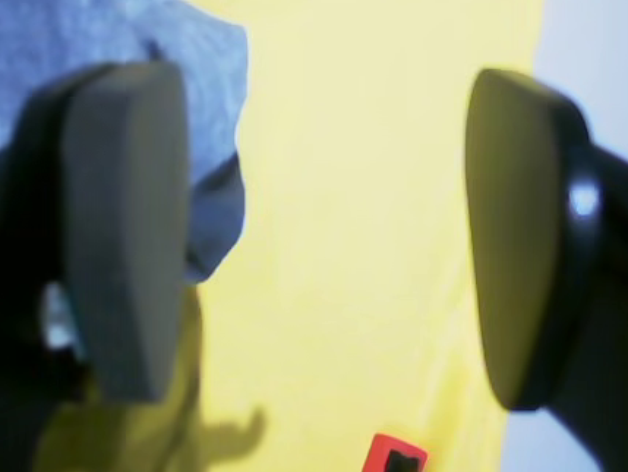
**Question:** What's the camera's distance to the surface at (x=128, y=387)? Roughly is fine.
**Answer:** 10 centimeters

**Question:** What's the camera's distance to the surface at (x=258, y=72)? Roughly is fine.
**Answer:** 26 centimeters

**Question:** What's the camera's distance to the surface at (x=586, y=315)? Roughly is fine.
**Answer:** 9 centimeters

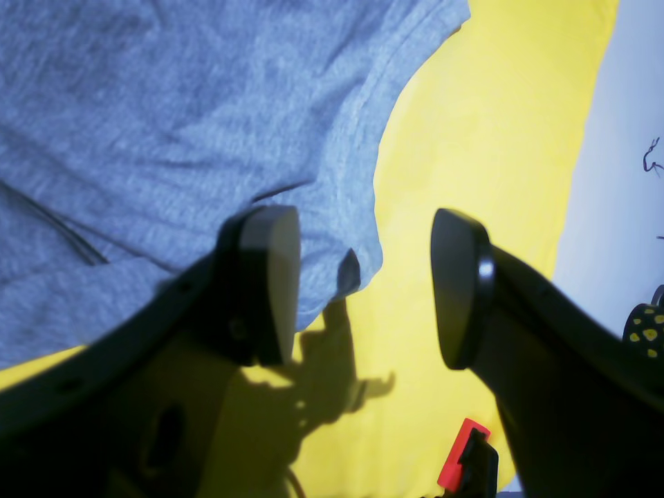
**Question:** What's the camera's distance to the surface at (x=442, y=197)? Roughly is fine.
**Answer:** 26 centimeters

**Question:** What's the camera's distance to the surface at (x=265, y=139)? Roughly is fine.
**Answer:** 20 centimeters

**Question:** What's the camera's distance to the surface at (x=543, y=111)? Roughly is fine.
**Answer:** 31 centimeters

